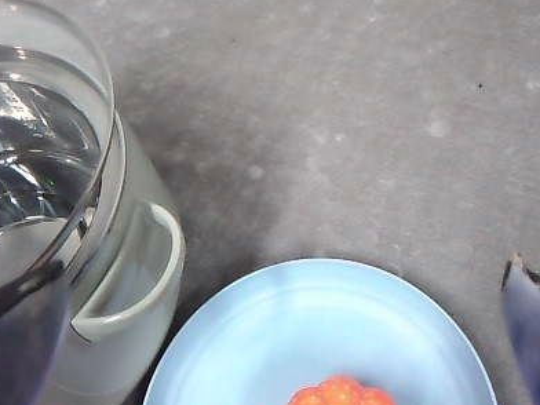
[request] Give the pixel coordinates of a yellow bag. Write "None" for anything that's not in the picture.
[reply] None
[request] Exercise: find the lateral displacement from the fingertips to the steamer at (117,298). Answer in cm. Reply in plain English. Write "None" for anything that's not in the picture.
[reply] 8.5 centimeters to the left to line up with the steamer at (117,298).
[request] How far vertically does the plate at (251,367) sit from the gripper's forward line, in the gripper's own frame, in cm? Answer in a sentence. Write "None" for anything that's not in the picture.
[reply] Nudge it 18.9 centimeters down.
